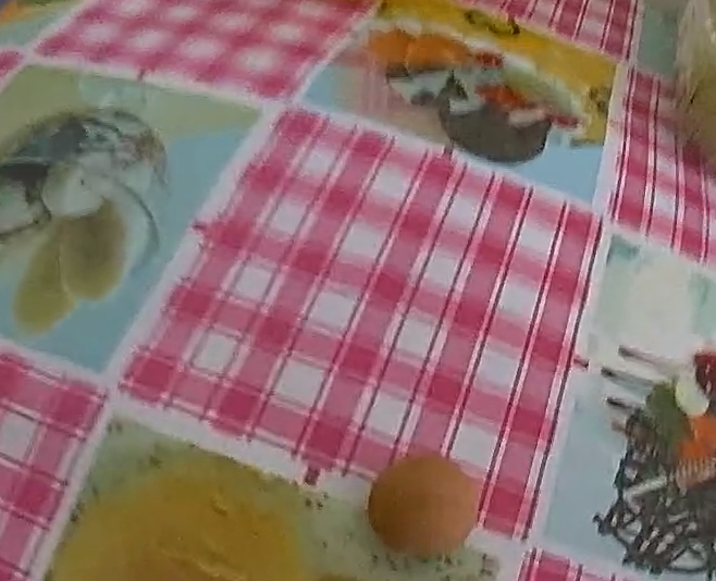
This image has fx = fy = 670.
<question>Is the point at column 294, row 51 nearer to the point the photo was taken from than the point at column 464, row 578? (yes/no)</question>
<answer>No</answer>
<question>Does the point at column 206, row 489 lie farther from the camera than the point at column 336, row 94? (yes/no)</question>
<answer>No</answer>
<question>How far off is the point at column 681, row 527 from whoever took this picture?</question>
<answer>Roughly 17.5 cm</answer>
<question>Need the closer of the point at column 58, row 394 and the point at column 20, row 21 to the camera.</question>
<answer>The point at column 58, row 394</answer>
